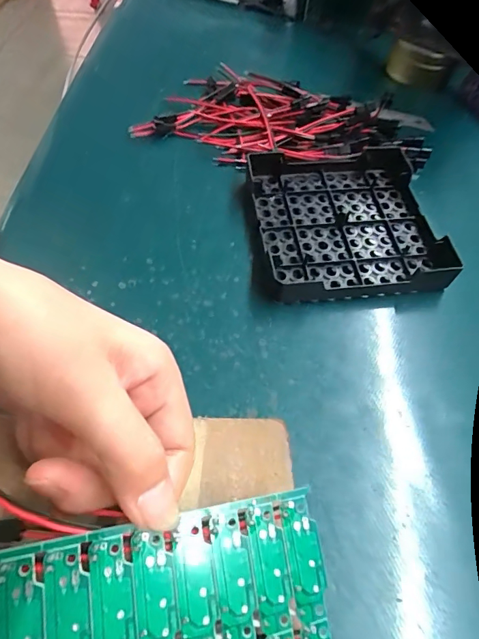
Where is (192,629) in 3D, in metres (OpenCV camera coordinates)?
(-0.016, 0.107, 0.145)

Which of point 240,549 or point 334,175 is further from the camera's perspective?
point 334,175

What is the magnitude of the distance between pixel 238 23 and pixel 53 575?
49.8cm

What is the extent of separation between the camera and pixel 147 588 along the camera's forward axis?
5.70 inches

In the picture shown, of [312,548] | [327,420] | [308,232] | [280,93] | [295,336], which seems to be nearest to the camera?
[312,548]

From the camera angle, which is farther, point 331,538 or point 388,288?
point 388,288

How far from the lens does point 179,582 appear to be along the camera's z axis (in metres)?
0.148

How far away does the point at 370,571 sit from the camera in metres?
0.183

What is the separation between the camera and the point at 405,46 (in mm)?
363

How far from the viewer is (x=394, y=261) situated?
269mm

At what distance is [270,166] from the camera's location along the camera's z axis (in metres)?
0.298

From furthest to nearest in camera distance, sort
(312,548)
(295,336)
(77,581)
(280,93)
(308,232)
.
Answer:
1. (280,93)
2. (308,232)
3. (295,336)
4. (312,548)
5. (77,581)

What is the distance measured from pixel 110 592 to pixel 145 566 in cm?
1.3

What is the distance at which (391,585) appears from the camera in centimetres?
18.1

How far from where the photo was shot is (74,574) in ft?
0.462

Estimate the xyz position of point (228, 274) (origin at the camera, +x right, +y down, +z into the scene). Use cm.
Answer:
(-0.7, -2.8, 26.4)

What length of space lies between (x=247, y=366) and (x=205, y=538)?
0.097 meters

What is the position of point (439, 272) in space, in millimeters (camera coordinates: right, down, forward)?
(117, -28, 246)

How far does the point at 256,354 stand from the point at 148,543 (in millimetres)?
115

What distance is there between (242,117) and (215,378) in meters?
0.220

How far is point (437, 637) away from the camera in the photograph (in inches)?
6.81

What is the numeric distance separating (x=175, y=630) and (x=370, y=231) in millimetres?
242

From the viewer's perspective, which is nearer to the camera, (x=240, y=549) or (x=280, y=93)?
(x=240, y=549)
